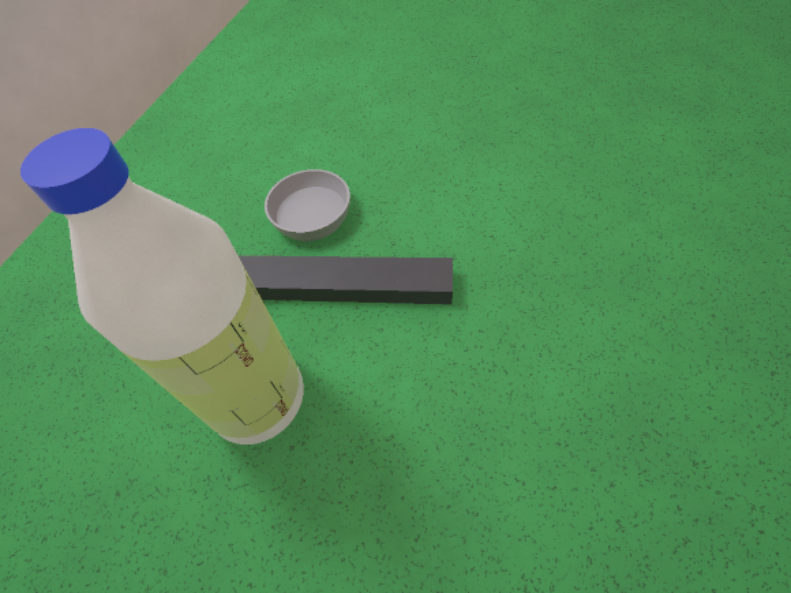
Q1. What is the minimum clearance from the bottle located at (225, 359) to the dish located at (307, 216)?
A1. about 9.7cm

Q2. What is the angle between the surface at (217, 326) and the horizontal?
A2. about 90 degrees

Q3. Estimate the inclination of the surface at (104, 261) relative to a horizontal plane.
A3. about 64 degrees

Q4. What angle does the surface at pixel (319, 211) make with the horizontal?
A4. about 0 degrees

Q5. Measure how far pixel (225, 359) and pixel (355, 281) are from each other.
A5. about 14.9cm

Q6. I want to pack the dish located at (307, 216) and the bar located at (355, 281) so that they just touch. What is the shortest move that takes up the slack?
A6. about 2.2cm

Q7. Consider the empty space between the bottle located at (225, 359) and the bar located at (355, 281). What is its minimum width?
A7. about 4.3cm

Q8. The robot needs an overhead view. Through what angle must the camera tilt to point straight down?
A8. about 33 degrees

